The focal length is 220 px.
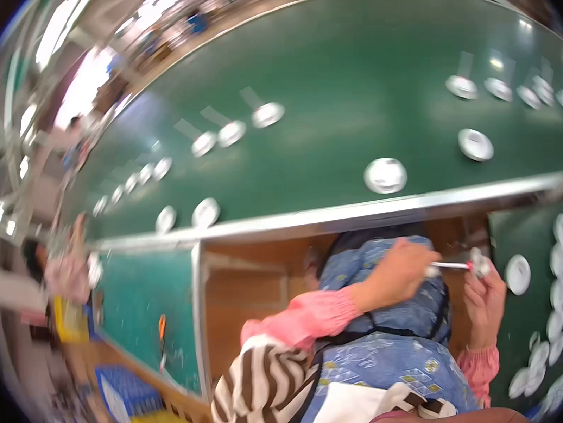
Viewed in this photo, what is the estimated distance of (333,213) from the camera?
1.267 feet

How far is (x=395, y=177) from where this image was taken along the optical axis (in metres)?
0.37

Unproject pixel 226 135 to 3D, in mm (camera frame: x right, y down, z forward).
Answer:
(-159, -218, 586)

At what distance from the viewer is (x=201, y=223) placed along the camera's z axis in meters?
0.53

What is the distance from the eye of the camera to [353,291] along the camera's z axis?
314mm

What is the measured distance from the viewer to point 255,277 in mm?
1054

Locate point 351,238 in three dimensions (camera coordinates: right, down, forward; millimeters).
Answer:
(226, 88, 675)

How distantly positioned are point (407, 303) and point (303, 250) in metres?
0.74

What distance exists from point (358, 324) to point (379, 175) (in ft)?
0.96

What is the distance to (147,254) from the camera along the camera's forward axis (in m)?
0.63

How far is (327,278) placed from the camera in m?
0.55

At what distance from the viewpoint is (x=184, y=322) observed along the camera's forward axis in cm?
51.9

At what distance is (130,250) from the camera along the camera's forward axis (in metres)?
0.69

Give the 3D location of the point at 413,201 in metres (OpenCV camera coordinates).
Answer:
(0.242, -0.019, 0.345)

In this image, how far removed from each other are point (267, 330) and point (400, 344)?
223mm
